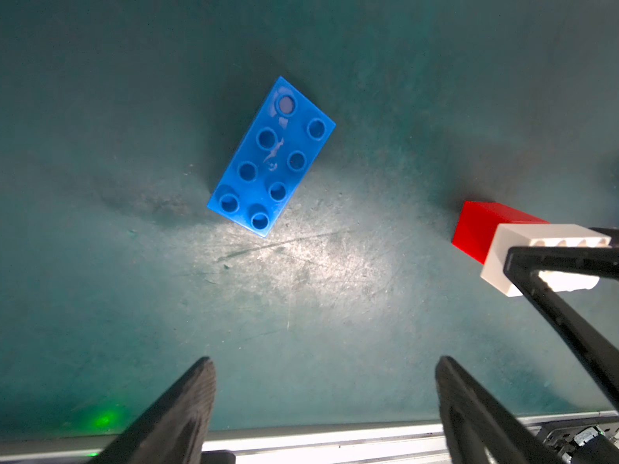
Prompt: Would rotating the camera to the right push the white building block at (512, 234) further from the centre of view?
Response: no

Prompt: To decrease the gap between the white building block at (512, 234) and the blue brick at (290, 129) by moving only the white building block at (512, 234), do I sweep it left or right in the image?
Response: left

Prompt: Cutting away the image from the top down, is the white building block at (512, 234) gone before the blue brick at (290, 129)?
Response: no

